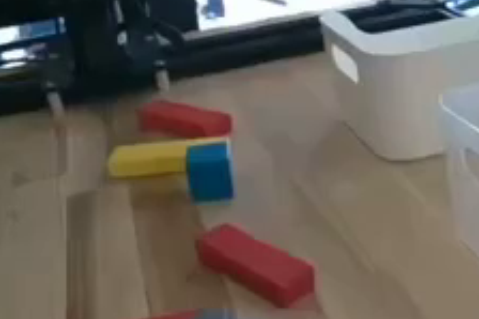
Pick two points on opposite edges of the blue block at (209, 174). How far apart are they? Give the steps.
True size ≈ 3.7 cm
Endpoints: (206, 146), (212, 199)
Apparent size = √((212 - 206)² + (199 - 146)²) = 53 px
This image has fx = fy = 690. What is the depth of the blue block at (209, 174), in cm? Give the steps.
Distance = focal length × true size / apparent size = 690 × 3.7 / 53 = 48.2 cm
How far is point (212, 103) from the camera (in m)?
0.648
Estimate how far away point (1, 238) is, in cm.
46.8
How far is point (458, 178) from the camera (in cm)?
37.7
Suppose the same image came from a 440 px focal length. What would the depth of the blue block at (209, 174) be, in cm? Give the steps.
Distance = focal length × true size / apparent size = 440 × 3.7 / 53 = 30.7 cm
